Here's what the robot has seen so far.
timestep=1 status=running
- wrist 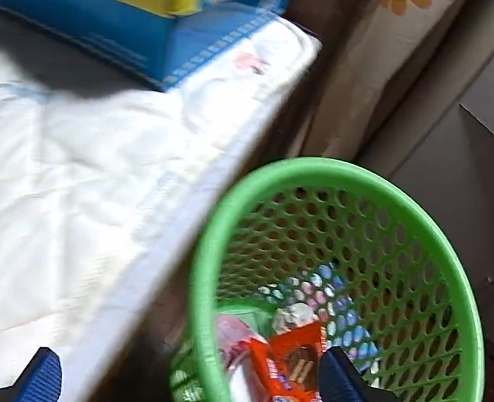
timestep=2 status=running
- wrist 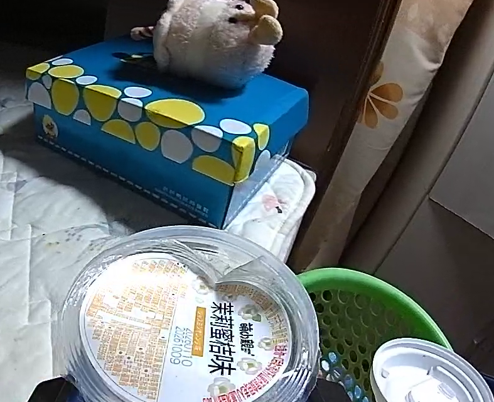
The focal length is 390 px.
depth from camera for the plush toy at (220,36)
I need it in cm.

27.6 centimeters.

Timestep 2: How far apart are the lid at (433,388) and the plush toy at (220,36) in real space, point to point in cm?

28.8 centimeters.

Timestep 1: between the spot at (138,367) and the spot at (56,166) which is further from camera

The spot at (138,367).

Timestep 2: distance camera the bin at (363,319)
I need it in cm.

43.7 centimeters.

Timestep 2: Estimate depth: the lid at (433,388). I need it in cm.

21.0 centimeters.

